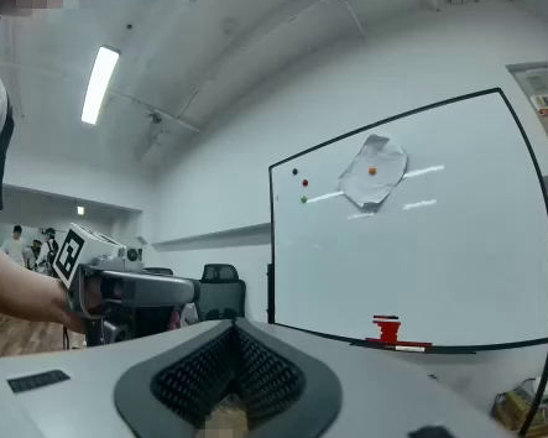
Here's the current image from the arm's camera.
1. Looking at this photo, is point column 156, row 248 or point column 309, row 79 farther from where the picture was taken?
Point column 156, row 248
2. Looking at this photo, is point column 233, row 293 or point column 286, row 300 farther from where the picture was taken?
Point column 233, row 293
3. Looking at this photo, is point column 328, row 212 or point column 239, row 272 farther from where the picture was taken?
Point column 239, row 272
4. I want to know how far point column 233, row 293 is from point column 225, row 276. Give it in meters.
Approximately 0.17 m
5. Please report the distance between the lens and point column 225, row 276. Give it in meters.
Approximately 1.59 m
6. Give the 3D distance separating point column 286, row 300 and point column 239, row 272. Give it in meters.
Approximately 0.95 m
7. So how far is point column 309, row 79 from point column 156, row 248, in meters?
Approximately 3.42 m
